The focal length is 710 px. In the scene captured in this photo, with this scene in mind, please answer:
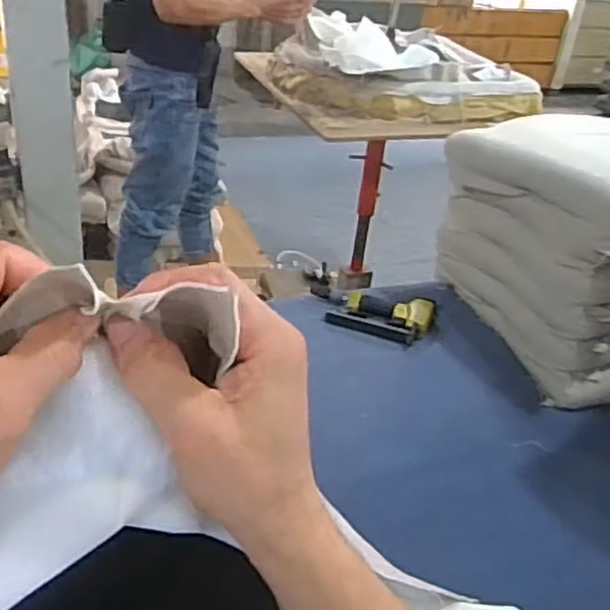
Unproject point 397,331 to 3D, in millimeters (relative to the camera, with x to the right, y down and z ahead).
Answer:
(180, 50, 1379)

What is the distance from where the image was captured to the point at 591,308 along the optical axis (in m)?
1.165

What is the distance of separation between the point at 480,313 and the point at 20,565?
1.220 metres

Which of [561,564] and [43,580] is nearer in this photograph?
[43,580]

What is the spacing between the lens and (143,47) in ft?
5.481

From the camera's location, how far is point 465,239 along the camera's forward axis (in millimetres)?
1421

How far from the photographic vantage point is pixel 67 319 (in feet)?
1.007

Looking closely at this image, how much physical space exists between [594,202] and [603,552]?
51.4 cm

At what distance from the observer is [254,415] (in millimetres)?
315

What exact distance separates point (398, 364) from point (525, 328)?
24.3cm

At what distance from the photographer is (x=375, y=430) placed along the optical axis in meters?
1.216

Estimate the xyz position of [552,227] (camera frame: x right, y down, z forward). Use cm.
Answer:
(42.0, -13.1, 120.2)

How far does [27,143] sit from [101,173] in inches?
38.27

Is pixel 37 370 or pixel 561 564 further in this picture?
pixel 561 564

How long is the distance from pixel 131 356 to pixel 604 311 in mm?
1044

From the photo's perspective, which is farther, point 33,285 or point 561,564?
point 561,564

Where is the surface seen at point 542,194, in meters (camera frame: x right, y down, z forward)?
(0.403, -0.188, 1.203)

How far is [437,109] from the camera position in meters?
1.834

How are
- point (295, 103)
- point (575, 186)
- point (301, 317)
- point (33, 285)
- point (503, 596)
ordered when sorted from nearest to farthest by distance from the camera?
point (33, 285) < point (503, 596) < point (575, 186) < point (301, 317) < point (295, 103)

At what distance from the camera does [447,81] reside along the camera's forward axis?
5.711 ft

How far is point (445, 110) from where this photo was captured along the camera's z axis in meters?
1.807

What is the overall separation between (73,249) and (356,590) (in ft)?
5.205

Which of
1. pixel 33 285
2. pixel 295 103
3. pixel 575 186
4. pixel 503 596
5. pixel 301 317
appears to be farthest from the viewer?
pixel 295 103
